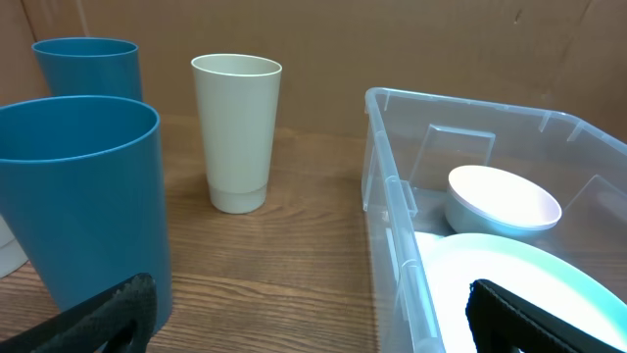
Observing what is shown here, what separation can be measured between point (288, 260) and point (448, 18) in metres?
0.45

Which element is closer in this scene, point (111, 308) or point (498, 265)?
point (111, 308)

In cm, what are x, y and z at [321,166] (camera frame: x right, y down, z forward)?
(1.2, -1.8, 50.1)

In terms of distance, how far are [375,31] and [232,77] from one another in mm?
334

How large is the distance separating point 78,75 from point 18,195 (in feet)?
0.64

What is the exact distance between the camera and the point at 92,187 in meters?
0.15

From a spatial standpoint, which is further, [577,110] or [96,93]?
[577,110]

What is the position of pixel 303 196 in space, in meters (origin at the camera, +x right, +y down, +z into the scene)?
(-0.015, 0.026, 0.427)

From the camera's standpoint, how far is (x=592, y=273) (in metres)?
0.35

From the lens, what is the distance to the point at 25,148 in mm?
190

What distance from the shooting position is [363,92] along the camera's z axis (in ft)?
1.90

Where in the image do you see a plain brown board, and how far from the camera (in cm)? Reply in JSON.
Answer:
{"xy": [411, 49], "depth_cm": 53.5}

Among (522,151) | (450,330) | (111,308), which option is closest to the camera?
(111,308)

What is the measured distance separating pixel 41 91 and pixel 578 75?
38.65 inches

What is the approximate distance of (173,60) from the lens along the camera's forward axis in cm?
56.7

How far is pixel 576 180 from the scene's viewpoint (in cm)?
37.8

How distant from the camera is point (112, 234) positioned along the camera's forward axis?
175 millimetres

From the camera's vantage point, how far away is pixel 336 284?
0.30 metres
